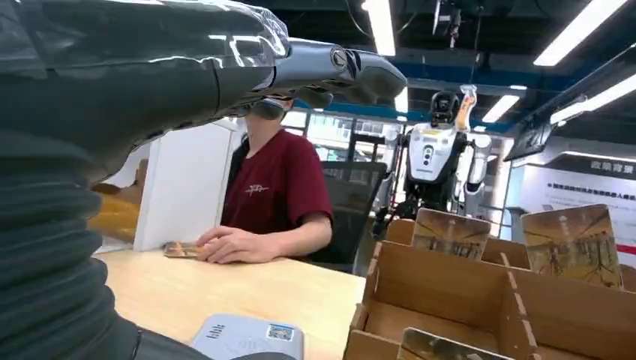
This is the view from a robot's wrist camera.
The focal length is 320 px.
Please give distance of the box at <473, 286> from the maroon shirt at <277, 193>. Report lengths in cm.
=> 63.6
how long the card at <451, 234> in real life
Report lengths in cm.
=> 5.3
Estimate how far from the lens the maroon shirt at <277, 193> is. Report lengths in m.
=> 0.829
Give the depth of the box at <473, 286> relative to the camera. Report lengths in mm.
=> 238
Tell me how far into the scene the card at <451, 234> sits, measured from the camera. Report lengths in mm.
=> 243
